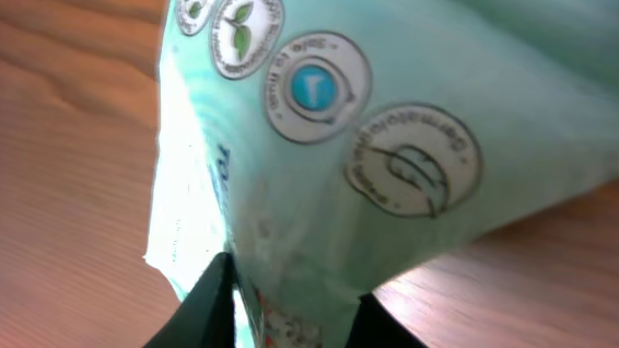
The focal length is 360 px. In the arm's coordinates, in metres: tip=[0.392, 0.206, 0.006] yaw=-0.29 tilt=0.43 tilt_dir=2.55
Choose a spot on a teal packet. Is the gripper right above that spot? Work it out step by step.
Teal packet: pixel (393, 84)
Where the gripper would land: (268, 279)
Offset right in the image ~ 0.026 m
Offset up in the image ~ 0.053 m
Image right, in the arm's axes = (cos(yaw), sin(yaw)) = (cos(-0.29), sin(-0.29)) = (0.958, -0.286)
Image up, in the arm's axes = (-sin(yaw), cos(yaw)) = (0.286, 0.958)
Move = offset right * image right + offset up * image up = 0.026 * (0.958, -0.286) + 0.053 * (0.286, 0.958) = (0.040, 0.043) m
Goal = tip + move = (0.392, 0.206) + (0.040, 0.043) = (0.432, 0.249) m
Distance to move = sqrt(0.040**2 + 0.043**2) = 0.059 m
Lined up (within 0.02 m)? 0.059 >= 0.02, so no
